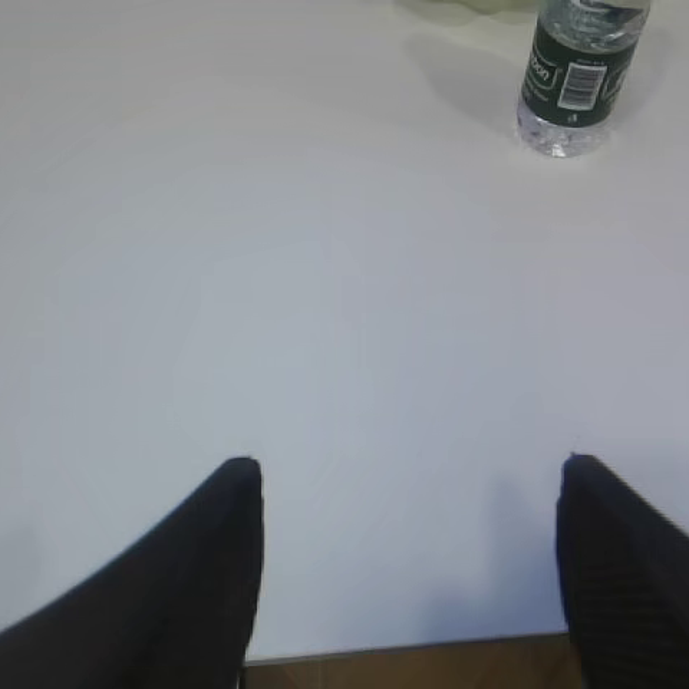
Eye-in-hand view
Query: Does the end effector need a leftward or rightward shift to align with the bottle?
Result: right
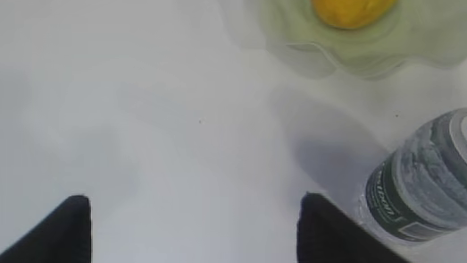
Query: Does the end effector need a leftward or rightward shift to align with the bottle?
Result: right
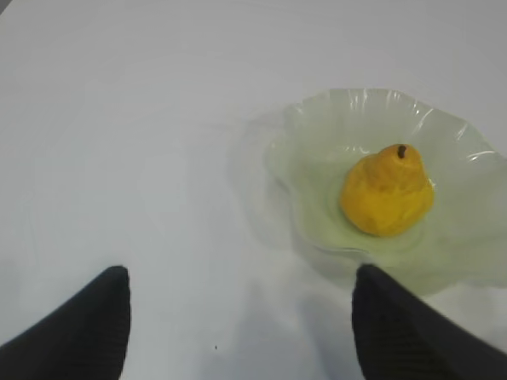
Query: Does the end effector need a leftward or rightward shift to align with the yellow pear?
Result: right
